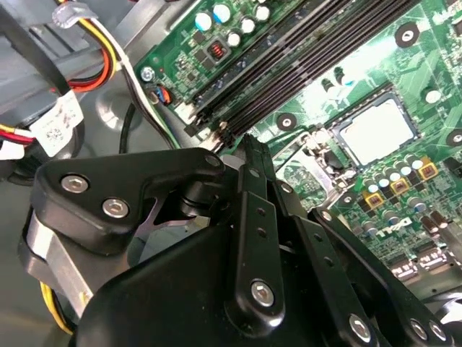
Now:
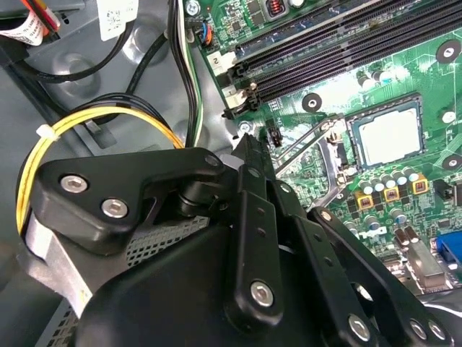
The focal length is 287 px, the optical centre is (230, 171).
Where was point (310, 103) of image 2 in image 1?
[285, 123]
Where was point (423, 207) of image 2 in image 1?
[442, 188]
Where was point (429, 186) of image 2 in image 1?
[439, 168]
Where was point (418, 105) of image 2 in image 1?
[395, 95]
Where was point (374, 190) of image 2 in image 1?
[379, 187]
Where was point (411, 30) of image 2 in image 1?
[359, 27]
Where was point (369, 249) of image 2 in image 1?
[400, 242]
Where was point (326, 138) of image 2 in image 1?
[311, 150]
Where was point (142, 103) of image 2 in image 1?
hidden
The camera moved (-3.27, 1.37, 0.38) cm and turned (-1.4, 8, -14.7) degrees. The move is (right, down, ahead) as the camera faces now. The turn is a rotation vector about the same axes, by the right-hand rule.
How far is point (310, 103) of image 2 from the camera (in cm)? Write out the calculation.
In image 1: (285, 123)
Lens distortion: small
Without the rotation = (285, 123) rotated by (1.4, -8, 14.7) degrees = (256, 127)
Disparity in x = 256 − 310 = -54 px
Pixels from centre = 256 − 230 = 26 px
Depth = (focal length × move right − pixels from centre × move ahead) ÷ disparity = (287 × (-3.27) − 26 × 0.38) ÷ (-54) = (-938.49 − 9.88) ÷ (-54) = -948.37 ÷ (-54) = 17.6 cm
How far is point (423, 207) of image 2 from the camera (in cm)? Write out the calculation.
In image 1: (442, 188)
Lens distortion: small
Without the rotation = (442, 188) rotated by (1.4, -8, 14.7) degrees = (376, 224)
Disparity in x = 376 − 423 = -47 px
Pixels from centre = 376 − 230 = 146 px
Depth = (focal length × move right − pixels from centre × move ahead) ÷ disparity = (287 × (-3.27) − 146 × 0.38) ÷ (-47) = (-938.49 − 55.48) ÷ (-47) = -993.97 ÷ (-47) = 21.1 cm
